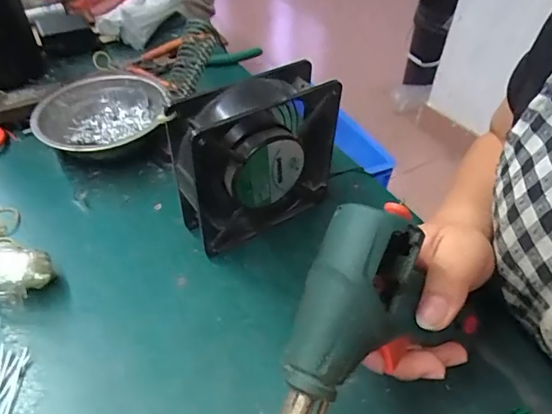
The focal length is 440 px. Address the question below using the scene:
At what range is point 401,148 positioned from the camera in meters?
1.819

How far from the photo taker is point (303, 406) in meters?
0.185

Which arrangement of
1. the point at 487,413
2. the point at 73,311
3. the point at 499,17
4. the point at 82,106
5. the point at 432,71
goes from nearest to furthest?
the point at 487,413 < the point at 73,311 < the point at 82,106 < the point at 499,17 < the point at 432,71

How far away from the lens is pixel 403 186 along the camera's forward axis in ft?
5.982

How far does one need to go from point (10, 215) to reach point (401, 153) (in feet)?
5.401

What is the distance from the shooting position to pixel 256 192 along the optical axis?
32.5 centimetres

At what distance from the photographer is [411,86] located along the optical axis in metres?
2.009

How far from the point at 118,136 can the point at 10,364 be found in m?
0.241

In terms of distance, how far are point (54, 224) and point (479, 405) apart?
34.2 cm

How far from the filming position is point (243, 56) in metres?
0.574

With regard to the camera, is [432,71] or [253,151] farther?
[432,71]

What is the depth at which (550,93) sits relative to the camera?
0.806 feet

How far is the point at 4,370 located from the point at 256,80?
0.810 ft

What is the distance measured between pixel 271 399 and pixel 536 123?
0.222 meters

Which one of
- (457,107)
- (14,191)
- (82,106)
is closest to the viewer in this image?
(14,191)

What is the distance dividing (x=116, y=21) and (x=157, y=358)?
0.491 metres

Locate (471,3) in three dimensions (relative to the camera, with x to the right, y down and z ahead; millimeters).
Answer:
(621, -646, 1411)

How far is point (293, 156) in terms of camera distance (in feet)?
1.058

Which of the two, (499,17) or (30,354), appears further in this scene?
(499,17)

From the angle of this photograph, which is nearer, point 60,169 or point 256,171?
point 256,171

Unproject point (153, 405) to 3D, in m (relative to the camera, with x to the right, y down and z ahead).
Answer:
(-0.073, 0.118, 0.262)

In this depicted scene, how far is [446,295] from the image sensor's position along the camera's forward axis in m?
0.218

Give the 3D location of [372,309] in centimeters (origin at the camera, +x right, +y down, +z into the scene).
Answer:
(4.0, 4.3, 18.6)
